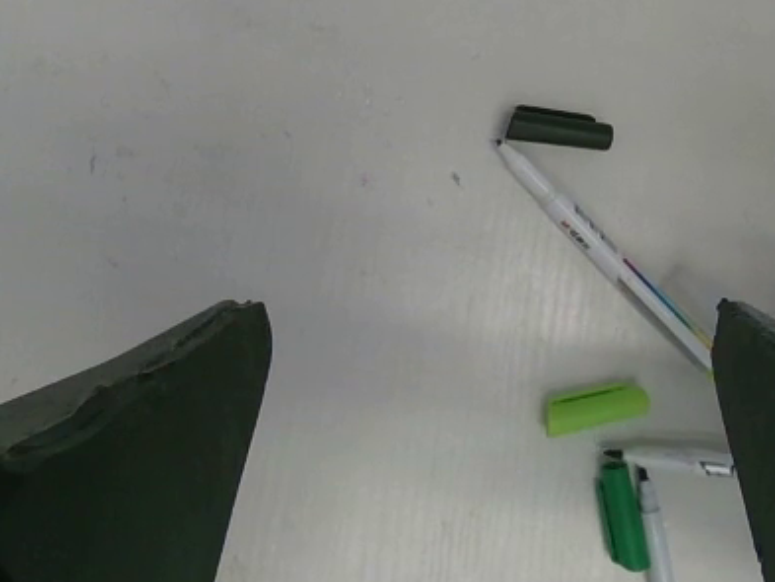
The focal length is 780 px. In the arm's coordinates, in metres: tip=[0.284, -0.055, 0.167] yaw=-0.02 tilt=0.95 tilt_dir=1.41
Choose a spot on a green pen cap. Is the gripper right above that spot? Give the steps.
Green pen cap: at (618, 502)
Spot straight below the gripper: (416, 292)
Offset right in the picture ≈ 0.079 m
Offset up in the picture ≈ -0.081 m
Picture right, in the arm's axes = (cos(yaw), sin(yaw)) = (cos(-0.02), sin(-0.02)) = (1.000, -0.020)
Picture up, in the arm's axes = (-sin(yaw), cos(yaw)) = (0.020, 1.000)
Move = offset right × picture right + offset up × picture up = 0.079 × (1.000, -0.020) + (-0.081) × (0.020, 1.000) = (0.077, -0.083) m
New position = tip + move = (0.284, -0.055) + (0.077, -0.083) = (0.361, -0.138) m
Distance to move = √(0.077² + (-0.083)²) = 0.113 m
Lined up (within 0.02 m)? 0.113 ≥ 0.02, so no
